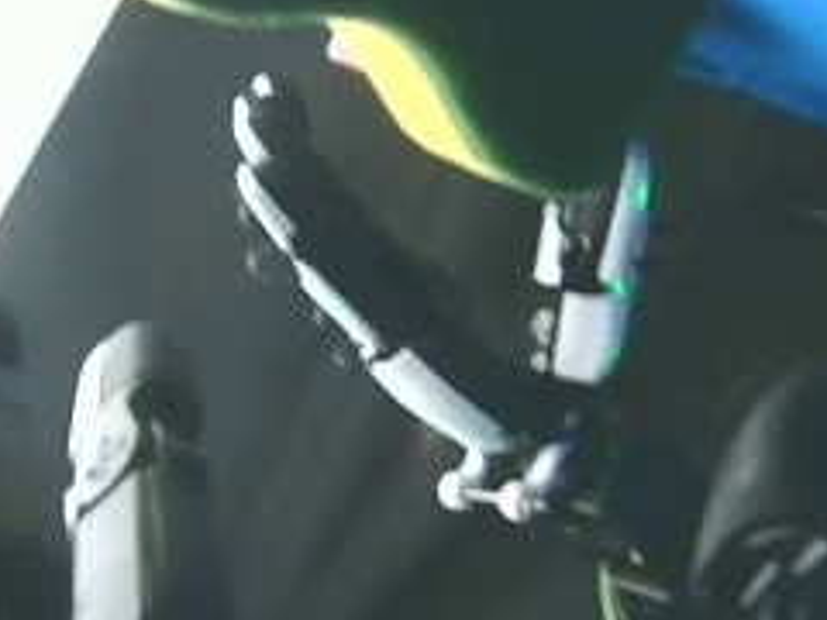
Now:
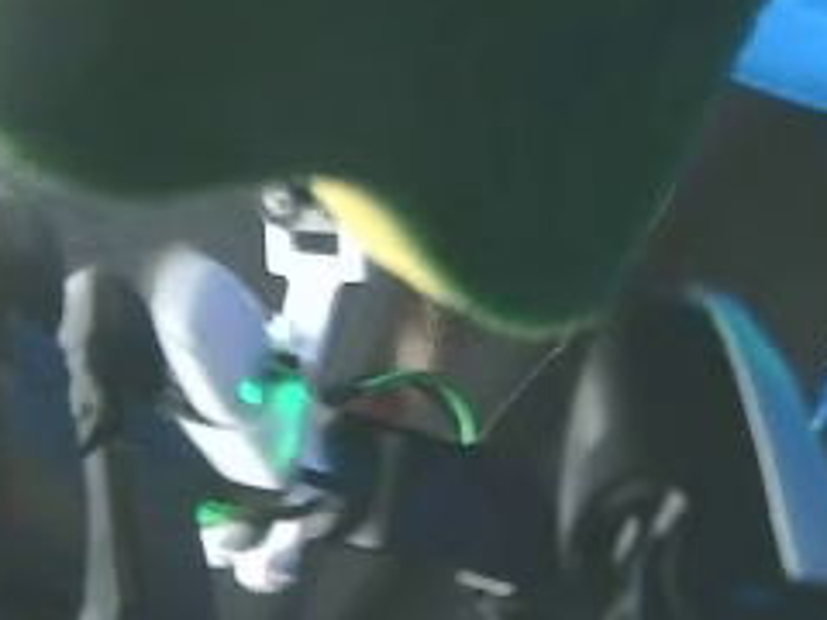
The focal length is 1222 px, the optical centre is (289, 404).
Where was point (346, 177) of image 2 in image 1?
[395, 17]
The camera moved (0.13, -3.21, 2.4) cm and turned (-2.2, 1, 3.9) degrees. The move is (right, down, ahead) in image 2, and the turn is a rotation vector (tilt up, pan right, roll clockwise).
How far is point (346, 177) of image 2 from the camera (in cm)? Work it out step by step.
Same point in image 1: (395, 17)
Lens distortion: small
Without the rotation = (395, 17) rotated by (2.2, -1, -3.9) degrees = (346, -40)
Shift in y = -40 - 177 = -217 px
Pixels from centre = -40 - 404 = -444 px
Depth = (focal length × move down - pixels from centre × move ahead) / shift = (1222 × (-3.21) - (-444) × 2.4) / (-217) = (-3922.62 - (-1065.6)) / (-217) = -2857.02 / (-217) = 13.2 cm
